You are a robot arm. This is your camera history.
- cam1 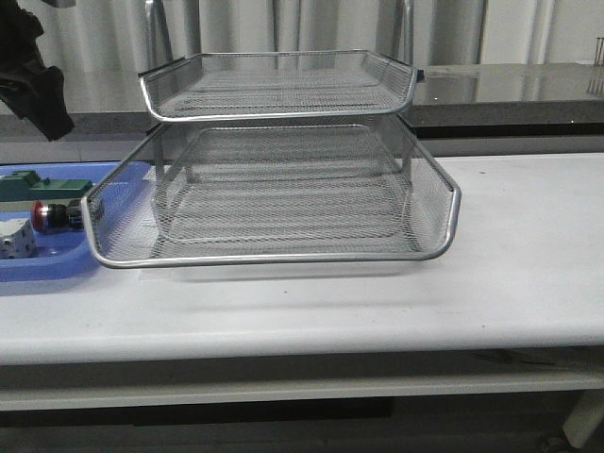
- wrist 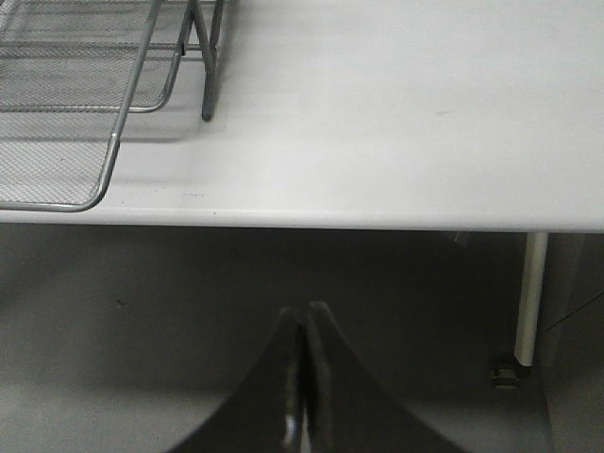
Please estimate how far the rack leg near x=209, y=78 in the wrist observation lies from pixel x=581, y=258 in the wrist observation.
approx. 635 mm
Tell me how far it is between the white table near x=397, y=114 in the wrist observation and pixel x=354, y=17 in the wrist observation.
approx. 153 mm
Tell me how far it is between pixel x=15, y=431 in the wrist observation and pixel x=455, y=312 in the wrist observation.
approx. 1048 mm
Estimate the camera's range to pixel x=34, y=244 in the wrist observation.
approx. 1267 mm
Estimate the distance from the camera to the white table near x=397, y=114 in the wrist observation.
approx. 480 mm
